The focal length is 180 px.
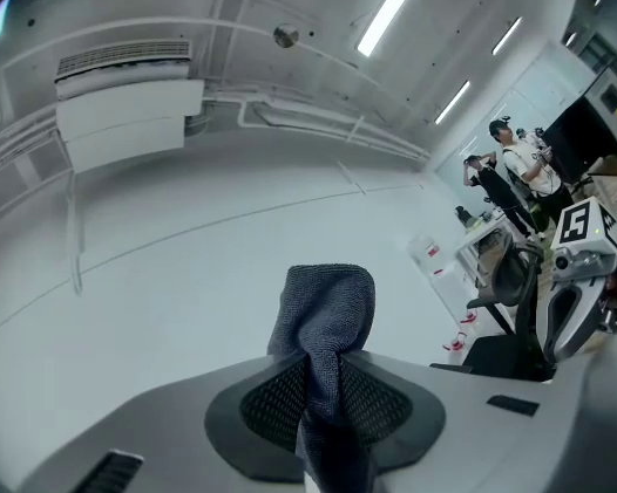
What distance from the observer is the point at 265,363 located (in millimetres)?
78

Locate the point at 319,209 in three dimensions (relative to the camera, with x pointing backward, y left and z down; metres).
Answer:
(-1.591, -0.099, -0.342)

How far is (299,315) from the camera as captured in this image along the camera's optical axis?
0.100 m

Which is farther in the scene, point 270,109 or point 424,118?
point 424,118

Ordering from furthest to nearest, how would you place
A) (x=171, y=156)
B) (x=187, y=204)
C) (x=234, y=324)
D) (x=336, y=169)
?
(x=336, y=169) → (x=171, y=156) → (x=187, y=204) → (x=234, y=324)

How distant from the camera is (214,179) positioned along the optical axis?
135.2cm

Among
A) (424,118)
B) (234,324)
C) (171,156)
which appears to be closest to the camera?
(234,324)

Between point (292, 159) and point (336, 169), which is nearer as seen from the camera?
point (292, 159)

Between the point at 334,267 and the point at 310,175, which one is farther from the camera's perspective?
the point at 310,175

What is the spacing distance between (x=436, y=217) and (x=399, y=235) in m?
1.705

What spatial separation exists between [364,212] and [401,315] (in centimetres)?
112.0

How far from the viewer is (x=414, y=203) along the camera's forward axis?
268.0 cm

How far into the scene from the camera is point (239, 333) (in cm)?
78.0

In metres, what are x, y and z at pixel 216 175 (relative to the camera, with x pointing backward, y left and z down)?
(-1.396, 0.788, -0.619)

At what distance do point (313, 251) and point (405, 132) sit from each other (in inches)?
180.45

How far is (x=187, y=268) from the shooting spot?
0.875m

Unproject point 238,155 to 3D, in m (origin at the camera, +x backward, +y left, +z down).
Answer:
(-1.679, 0.718, -0.944)

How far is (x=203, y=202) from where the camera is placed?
1.182 metres

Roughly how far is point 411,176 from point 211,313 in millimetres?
4510

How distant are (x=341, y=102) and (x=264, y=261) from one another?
119.14 inches

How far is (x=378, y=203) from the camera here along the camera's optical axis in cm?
210.4

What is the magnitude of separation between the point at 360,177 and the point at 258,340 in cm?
234.9

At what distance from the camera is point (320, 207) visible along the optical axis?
160.6cm
